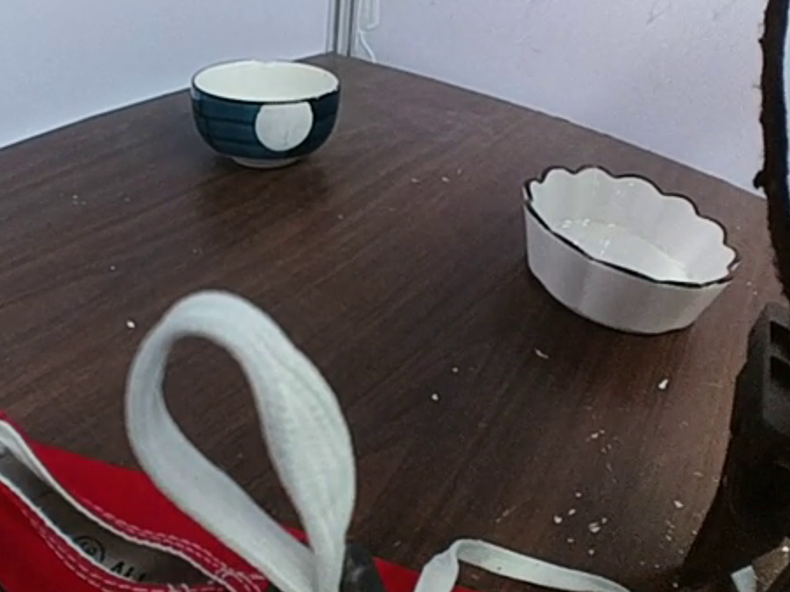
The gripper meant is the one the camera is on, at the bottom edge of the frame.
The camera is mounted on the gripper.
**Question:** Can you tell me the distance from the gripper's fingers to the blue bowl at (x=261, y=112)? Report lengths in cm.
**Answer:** 33 centimeters

